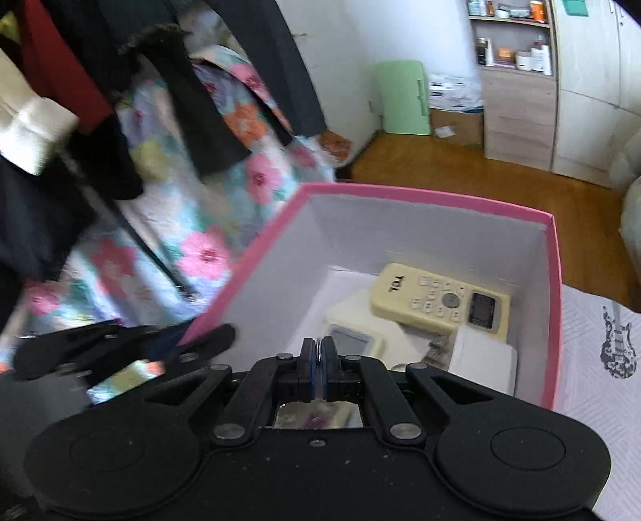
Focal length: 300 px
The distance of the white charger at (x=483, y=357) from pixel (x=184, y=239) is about 69.7 centimetres.
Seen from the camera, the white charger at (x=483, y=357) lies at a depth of 17.8 centimetres.
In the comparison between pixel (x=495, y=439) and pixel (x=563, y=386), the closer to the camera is pixel (x=495, y=439).
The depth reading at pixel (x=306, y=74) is 63.9 centimetres.
